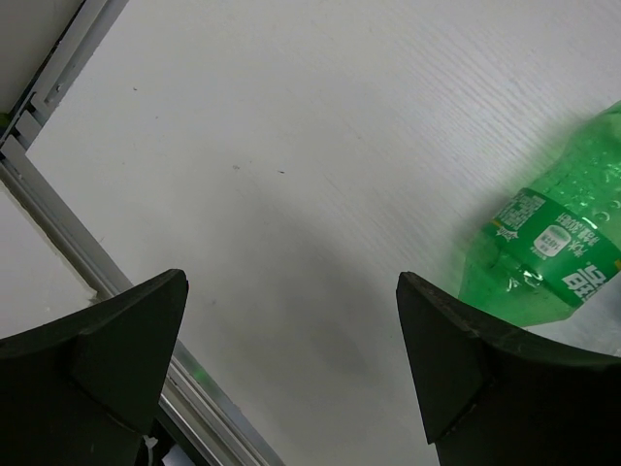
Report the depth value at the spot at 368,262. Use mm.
around 259 mm
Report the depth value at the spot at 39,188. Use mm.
around 338 mm
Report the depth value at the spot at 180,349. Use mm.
around 310 mm
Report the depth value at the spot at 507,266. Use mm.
around 188 mm
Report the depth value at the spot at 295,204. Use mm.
around 268 mm
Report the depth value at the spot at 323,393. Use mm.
around 277 mm
